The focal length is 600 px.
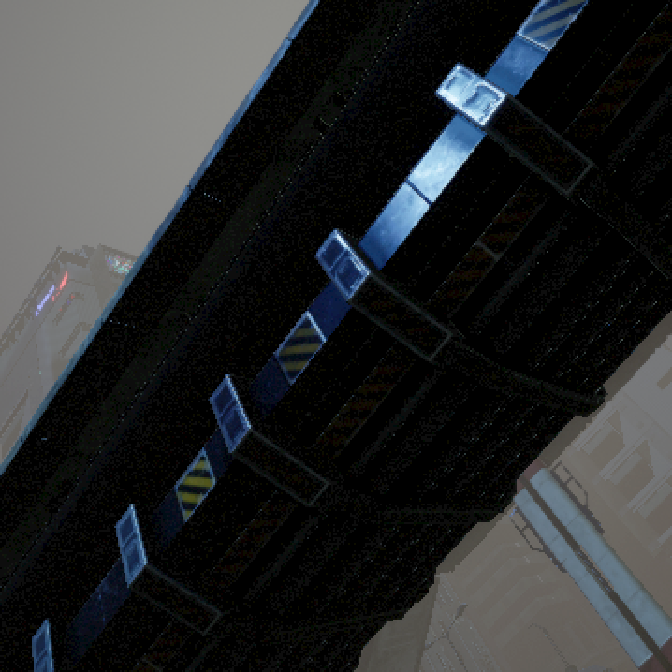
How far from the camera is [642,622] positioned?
22674 millimetres

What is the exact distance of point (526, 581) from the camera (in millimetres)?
78840

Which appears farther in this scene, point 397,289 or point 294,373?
point 294,373

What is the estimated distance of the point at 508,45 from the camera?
3.43 metres

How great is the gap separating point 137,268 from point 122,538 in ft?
6.64

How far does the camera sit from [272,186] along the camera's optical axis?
15.3 feet

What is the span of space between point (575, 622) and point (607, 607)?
199 ft

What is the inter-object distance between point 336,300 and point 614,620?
82.4ft

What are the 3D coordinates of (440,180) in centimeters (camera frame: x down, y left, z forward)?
(-97, -66, 359)

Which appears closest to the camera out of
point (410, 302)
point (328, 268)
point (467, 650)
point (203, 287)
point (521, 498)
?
point (410, 302)

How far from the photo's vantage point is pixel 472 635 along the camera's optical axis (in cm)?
6144

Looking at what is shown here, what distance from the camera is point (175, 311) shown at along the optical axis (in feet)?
16.7

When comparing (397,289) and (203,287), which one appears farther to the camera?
(203,287)

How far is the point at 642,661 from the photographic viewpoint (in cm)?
2244

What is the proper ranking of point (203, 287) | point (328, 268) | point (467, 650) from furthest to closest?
point (467, 650), point (203, 287), point (328, 268)

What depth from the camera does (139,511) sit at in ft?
16.3

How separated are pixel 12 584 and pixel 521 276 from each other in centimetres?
502

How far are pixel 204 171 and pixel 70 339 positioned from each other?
76.9 m

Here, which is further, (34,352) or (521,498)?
(34,352)

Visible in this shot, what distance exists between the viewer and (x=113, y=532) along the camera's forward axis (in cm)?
537

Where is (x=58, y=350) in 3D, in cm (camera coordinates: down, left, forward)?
(118, 3143, 7626)

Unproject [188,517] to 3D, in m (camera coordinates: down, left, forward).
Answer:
(1.26, 1.01, 4.65)

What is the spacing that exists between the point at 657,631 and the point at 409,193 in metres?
25.0
